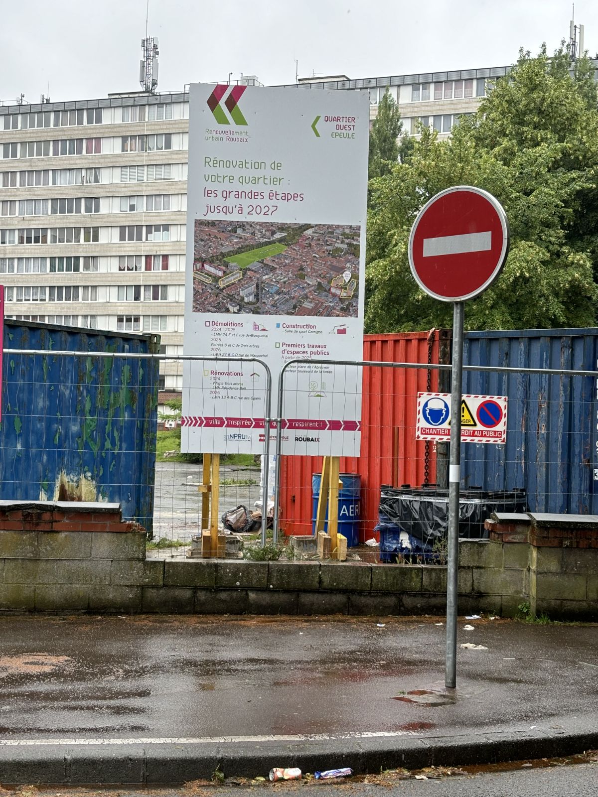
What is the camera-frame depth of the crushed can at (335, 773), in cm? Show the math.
Edges: (314, 776), (352, 771)
Physical span across the line of sight ≈ 19.3 cm
Span in pixels = sqrt((352 - 314)^2 + (776 - 771)^2) = 38 px
Focal length ≈ 960 px
Distance = focal length * physical span / span in pixels = 960 * 19.3 / 38 = 487.6 cm
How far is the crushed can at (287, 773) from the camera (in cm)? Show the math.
Edges: (269, 774), (301, 774)
Physical span across the line of sight ≈ 16.0 cm
Span in pixels = 301 - 269 = 32 px
Distance = focal length * physical span / span in pixels = 960 * 16.0 / 32 = 480.0 cm
